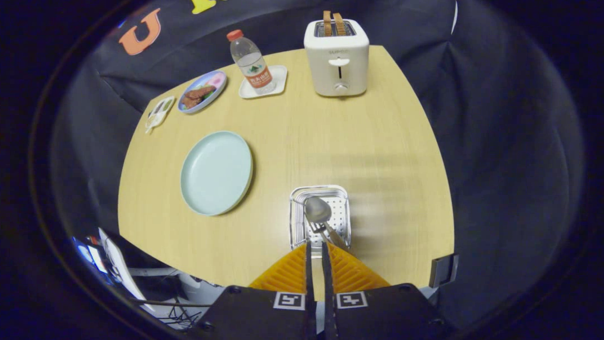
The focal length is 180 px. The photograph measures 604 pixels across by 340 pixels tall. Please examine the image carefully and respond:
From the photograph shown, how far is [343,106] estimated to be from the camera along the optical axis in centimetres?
37.3

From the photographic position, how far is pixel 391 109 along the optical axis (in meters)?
0.344

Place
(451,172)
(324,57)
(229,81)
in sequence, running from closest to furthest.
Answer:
(324,57)
(229,81)
(451,172)

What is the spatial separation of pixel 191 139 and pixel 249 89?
0.234 metres

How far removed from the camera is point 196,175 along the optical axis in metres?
0.380

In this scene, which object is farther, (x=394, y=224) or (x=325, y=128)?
(x=325, y=128)

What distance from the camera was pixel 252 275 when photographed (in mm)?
289

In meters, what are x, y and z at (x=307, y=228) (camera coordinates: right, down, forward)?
(0.007, 0.114, 0.292)

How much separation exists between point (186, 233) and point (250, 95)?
0.442 m

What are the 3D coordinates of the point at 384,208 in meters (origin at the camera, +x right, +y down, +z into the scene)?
(0.142, 0.078, 0.281)

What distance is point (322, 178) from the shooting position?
0.326 meters

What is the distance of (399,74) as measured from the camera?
1.232 feet

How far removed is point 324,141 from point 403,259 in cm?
30.2

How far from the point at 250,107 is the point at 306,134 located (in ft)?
0.616

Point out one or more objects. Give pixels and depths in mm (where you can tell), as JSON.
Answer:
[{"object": "small tray", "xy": [277, 79], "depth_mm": 441}, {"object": "cutlery holder", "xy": [338, 213], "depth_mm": 280}, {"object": "water bottle", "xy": [251, 63]}, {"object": "pale green plate", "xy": [216, 173], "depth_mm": 373}, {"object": "white toaster", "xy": [337, 56], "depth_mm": 255}]

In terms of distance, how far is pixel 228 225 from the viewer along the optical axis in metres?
0.333

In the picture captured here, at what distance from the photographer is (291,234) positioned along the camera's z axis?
11.86 inches

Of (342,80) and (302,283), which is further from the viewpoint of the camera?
(342,80)
